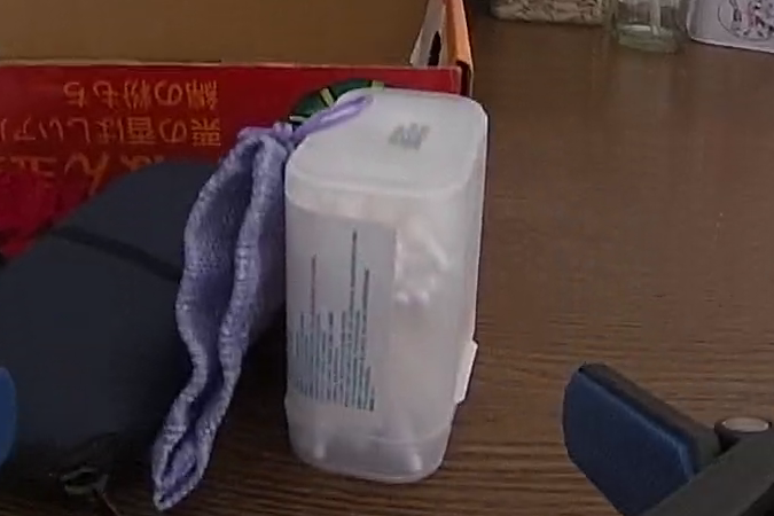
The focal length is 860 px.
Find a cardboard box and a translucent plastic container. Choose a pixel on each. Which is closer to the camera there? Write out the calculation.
Cardboard box: at (85, 77), depth ≈ 30.5 cm
Translucent plastic container: at (384, 190), depth ≈ 18.3 cm
Compare the depths: 18.3 < 30.5
Closer to the camera: translucent plastic container
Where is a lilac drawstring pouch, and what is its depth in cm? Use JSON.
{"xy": [232, 289], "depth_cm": 19.6}
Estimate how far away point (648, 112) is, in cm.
46.1
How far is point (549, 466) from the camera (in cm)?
21.0
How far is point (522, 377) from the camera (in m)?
0.24
